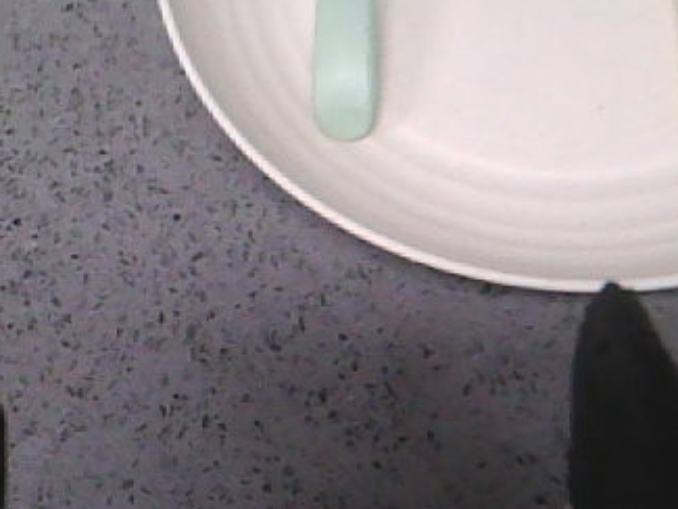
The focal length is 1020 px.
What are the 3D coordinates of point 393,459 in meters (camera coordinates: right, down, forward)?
(0.013, 0.050, 0.253)

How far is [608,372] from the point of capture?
0.106 m

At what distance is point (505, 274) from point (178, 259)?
0.091m

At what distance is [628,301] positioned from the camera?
0.373 ft

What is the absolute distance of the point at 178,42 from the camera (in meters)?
0.261

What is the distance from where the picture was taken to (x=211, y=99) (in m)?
0.255

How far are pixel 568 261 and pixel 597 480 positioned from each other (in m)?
0.158

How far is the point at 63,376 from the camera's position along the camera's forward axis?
27.1cm

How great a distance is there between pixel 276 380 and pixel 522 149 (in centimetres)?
9.0

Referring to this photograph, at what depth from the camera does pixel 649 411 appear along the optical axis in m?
0.098

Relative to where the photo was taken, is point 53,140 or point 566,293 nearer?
point 566,293

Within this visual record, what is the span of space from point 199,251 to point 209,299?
14 mm

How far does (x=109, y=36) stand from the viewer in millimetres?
304

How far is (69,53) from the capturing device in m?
0.303

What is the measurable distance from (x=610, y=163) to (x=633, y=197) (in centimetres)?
1.1

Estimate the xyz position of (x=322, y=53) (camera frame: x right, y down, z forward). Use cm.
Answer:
(-0.5, -5.5, 27.7)

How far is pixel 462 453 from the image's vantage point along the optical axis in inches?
9.90

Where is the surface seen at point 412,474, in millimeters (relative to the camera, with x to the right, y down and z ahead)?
(17, 53, 251)

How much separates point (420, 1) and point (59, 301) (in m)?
0.132

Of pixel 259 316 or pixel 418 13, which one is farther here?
pixel 418 13
